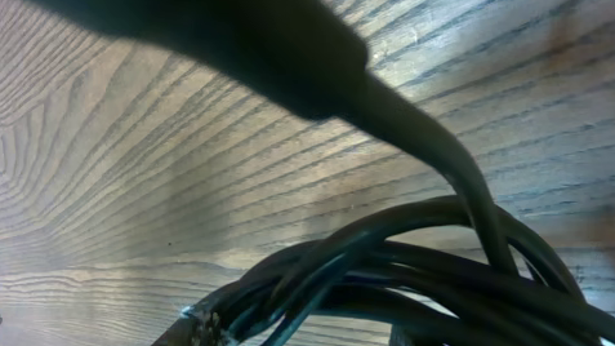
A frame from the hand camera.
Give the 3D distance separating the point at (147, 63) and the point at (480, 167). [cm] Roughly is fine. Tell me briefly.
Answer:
The point at (480, 167) lies at a distance from the point at (147, 63) of about 16 cm.
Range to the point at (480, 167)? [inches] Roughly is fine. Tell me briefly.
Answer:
In this image, the depth of the point at (480, 167) is roughly 5 in.
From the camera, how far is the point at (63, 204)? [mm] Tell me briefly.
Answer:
Along the camera's viewing axis, the point at (63, 204) is 316 mm out.
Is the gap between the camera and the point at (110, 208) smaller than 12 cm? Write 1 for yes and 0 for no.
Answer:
0
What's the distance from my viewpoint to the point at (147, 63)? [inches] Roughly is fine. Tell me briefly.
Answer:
The point at (147, 63) lies at roughly 8 in from the camera.
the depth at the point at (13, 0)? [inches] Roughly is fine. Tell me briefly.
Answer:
In this image, the depth of the point at (13, 0) is roughly 10 in.
